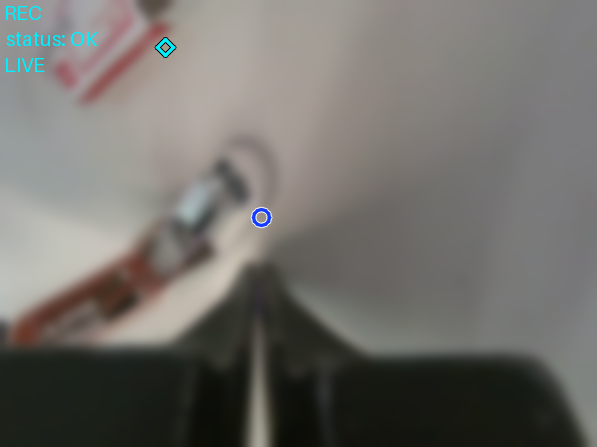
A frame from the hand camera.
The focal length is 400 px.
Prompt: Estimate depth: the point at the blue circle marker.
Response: 145 millimetres

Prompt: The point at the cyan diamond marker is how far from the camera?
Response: 151 millimetres

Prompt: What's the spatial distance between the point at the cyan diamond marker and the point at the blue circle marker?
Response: 77 millimetres

